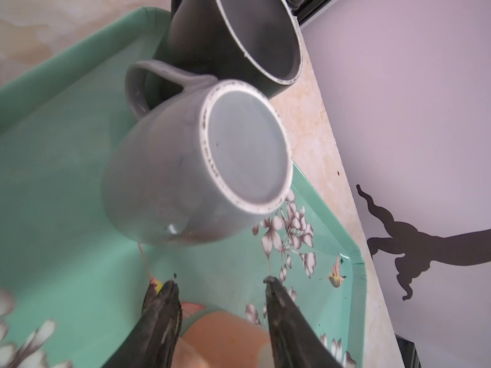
Which direction, right or left, would you tug the tray @ [15, 157] to get it nearer the middle of the image?
[A] right
[B] left
A
Which side edge, right or left, could the tray @ [15, 157] reach with the shorter sideways trip?
[A] right
[B] left
B
